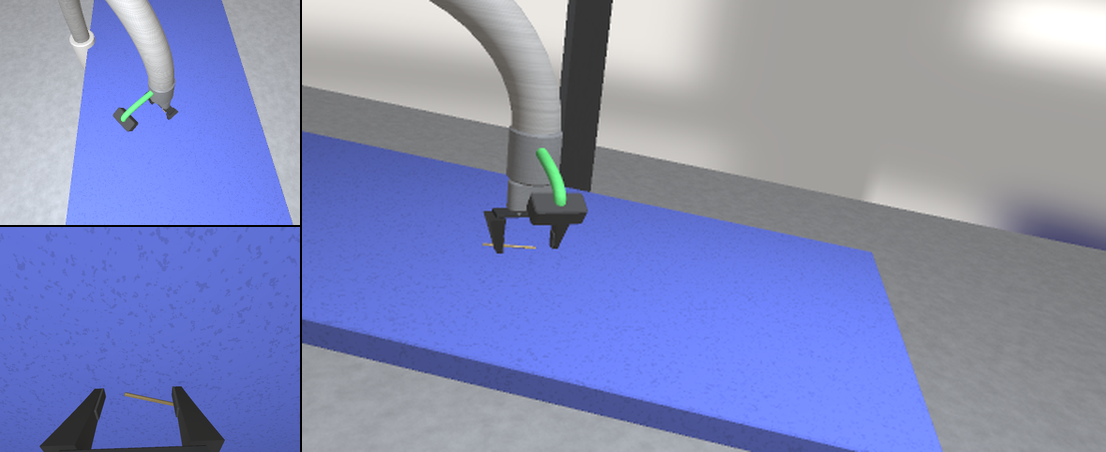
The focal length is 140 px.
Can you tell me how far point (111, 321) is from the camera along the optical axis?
0.097 metres

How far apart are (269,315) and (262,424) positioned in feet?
0.496

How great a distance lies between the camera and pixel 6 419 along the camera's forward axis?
0.525 ft

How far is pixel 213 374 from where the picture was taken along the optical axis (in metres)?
0.125

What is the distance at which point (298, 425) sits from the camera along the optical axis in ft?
0.558

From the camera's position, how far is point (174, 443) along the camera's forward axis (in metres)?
0.193

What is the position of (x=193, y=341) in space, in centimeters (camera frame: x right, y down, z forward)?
(3.4, 0.2, 10.7)

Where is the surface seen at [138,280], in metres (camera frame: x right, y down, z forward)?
(-0.007, -0.036, 0.084)

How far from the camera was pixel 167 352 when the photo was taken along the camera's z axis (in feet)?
0.366

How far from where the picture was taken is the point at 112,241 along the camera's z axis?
0.074m

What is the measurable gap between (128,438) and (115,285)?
0.636ft

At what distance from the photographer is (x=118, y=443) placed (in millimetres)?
191

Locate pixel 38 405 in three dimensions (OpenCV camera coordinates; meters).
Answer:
(-0.118, 0.070, 0.146)

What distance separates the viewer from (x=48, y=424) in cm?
16.6
